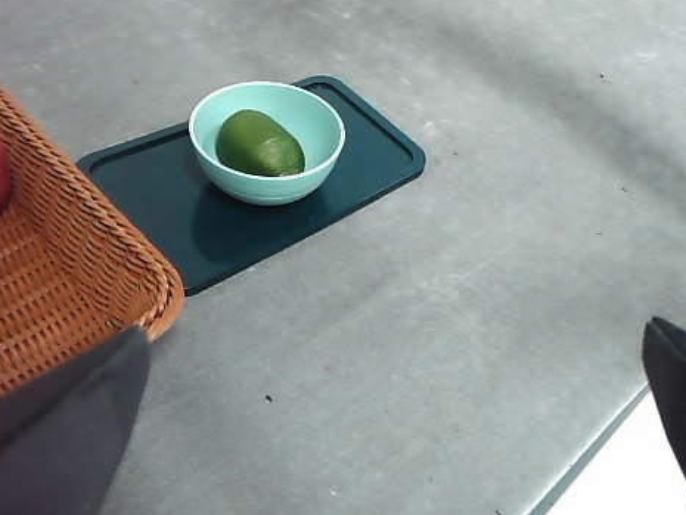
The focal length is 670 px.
From the camera's view, which side of the gripper is the avocado not on, right or left?
right

If a pan meant to centre the tray located at (x=213, y=236) went the wrong way, which edge of the view would the tray located at (x=213, y=236) drift toward, right or left?
left

